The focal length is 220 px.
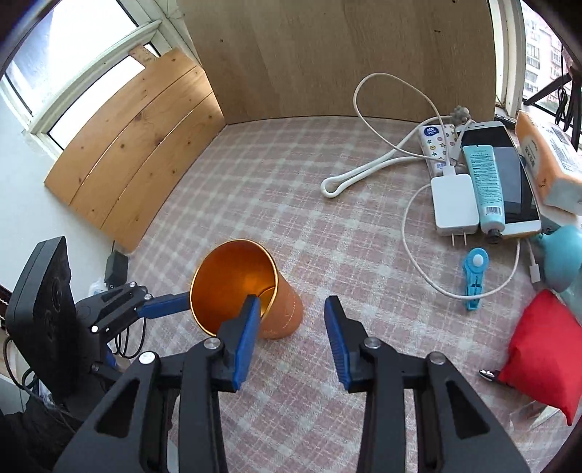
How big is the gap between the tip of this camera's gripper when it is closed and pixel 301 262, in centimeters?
6.8

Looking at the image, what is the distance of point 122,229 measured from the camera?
0.352 meters

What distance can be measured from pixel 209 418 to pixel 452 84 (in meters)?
0.351

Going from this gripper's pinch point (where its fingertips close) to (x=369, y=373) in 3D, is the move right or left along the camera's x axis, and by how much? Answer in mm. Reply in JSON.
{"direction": "right", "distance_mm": 26}

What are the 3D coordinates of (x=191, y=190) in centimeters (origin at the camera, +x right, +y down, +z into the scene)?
(-16.2, -8.4, 33.4)

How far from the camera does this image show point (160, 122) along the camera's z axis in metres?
0.367

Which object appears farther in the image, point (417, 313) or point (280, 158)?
point (280, 158)

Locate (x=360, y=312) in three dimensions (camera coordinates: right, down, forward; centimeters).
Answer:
(5.1, 5.2, 15.5)

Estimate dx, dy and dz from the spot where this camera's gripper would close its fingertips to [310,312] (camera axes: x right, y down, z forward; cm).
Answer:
(1.4, 1.8, 3.9)

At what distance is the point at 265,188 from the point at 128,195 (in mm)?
321

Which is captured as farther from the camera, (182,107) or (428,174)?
(182,107)

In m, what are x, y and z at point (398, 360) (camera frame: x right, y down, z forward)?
(0.038, 0.042, 0.065)

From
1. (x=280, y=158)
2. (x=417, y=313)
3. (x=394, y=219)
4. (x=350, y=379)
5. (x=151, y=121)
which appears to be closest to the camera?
(x=350, y=379)

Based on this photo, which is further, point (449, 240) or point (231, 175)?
point (231, 175)

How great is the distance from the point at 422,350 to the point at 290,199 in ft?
0.621

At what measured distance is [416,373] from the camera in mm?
60

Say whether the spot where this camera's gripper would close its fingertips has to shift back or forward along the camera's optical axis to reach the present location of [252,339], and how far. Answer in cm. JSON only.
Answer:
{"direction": "back", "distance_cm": 4.3}

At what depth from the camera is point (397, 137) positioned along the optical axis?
23.9 cm

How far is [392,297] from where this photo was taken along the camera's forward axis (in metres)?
0.151

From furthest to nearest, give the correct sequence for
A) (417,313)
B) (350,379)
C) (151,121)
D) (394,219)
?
(151,121) → (394,219) → (417,313) → (350,379)

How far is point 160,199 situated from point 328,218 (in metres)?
0.367

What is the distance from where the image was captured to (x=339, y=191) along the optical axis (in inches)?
8.27

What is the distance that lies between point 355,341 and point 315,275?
0.103 m

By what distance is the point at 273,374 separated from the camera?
0.153 meters

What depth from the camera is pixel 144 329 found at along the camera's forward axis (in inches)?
8.84

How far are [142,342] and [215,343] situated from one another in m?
0.236

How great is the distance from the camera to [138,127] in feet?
1.108
